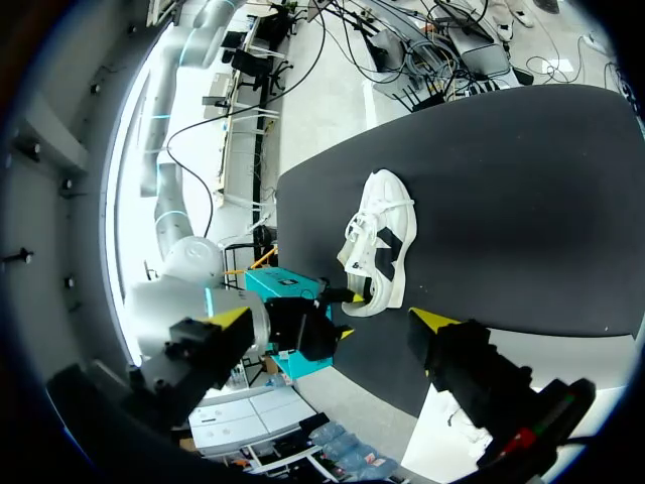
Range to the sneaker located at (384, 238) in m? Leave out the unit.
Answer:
0.380
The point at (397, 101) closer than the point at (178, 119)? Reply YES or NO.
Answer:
YES
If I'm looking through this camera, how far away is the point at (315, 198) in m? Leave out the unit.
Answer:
0.657
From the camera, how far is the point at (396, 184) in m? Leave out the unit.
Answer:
0.373
